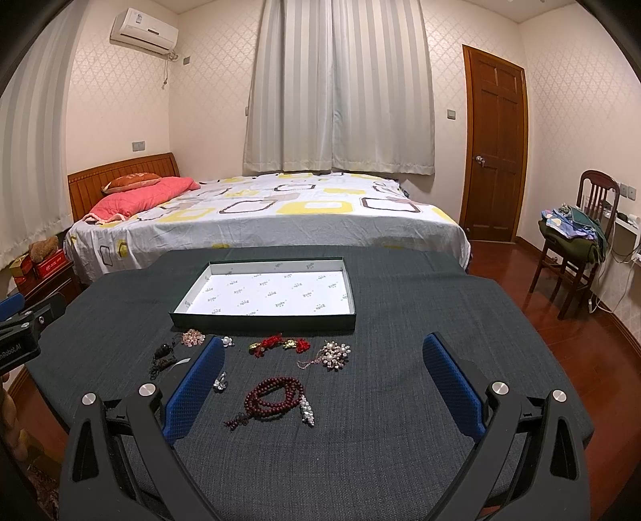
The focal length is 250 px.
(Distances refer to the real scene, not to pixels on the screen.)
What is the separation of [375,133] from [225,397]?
6.682 feet

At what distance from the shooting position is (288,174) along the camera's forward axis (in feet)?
6.26

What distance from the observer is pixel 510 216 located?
203.3cm

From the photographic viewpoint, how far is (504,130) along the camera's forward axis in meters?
1.62

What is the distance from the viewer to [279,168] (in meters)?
2.00

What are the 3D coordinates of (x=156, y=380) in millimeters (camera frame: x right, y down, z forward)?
(-250, 166, 277)

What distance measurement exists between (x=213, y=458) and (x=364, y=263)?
530 mm

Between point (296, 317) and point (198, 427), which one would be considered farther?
point (296, 317)

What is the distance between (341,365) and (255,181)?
5.618ft

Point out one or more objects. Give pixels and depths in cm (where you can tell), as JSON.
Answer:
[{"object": "red knot ornament", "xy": [269, 343], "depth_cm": 35.1}, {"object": "wooden door", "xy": [495, 140], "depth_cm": 169.1}, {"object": "pearl brooch", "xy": [335, 355], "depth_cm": 32.4}, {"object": "silver clip", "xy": [307, 410], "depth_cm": 25.8}, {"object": "dark red bead bracelet", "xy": [275, 396]}]

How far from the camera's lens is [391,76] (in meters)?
1.53

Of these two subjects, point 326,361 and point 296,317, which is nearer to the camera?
point 326,361

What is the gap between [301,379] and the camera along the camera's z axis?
0.996 ft

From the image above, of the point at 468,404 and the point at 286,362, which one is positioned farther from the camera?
the point at 286,362

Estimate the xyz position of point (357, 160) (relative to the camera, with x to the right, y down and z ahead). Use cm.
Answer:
(27.4, -89.7, 189.1)

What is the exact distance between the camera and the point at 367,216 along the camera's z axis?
28.88 inches

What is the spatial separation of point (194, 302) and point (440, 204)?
2.22m

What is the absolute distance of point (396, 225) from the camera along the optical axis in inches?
28.85
